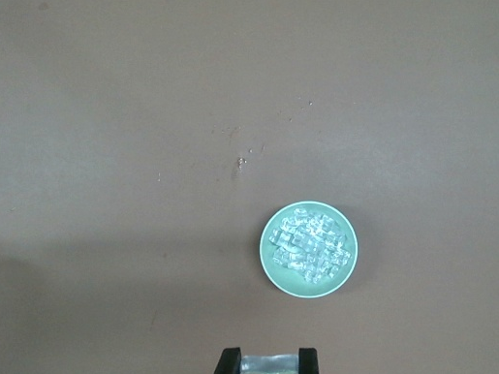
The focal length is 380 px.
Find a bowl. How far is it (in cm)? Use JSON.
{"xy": [271, 268], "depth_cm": 54.2}
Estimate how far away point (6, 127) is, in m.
0.560
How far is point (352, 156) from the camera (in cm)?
55.3
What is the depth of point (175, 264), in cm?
57.6
